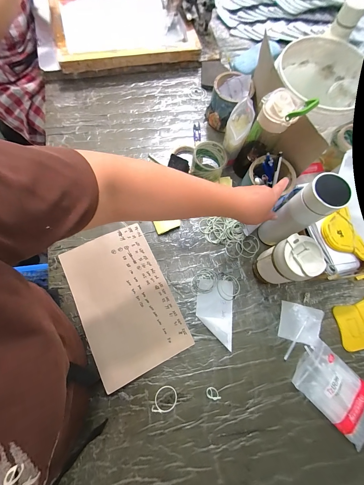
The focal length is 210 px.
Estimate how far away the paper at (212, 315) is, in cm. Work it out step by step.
Edges: (231, 281), (229, 351)
Real span ≈ 15.8 cm
Apparent span = √((231 − 229)² + (351 − 281)²) = 70 px
Distance from the camera = focal length × real span / apparent span = 210 × 15.8 / 70 = 47.4 cm
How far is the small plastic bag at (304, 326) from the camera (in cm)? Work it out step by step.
Edges: (279, 318), (321, 327)
Real span ≈ 9.8 cm
Apparent span = √((321 − 279)² + (327 − 318)²) = 43 px
Distance from the camera = focal length × real span / apparent span = 210 × 9.8 / 43 = 47.9 cm
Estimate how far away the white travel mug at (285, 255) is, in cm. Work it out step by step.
Edges: (254, 263), (326, 263)
Real span ≈ 15.4 cm
Apparent span = 326 − 254 = 72 px
Distance from the camera = focal length × real span / apparent span = 210 × 15.4 / 72 = 44.9 cm
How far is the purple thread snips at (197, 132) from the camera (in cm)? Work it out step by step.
Edges: (196, 123), (197, 142)
Real span ≈ 5.7 cm
Apparent span = √((197 − 196)² + (142 − 123)²) = 19 px
Distance from the camera = focal length × real span / apparent span = 210 × 5.7 / 19 = 63.0 cm
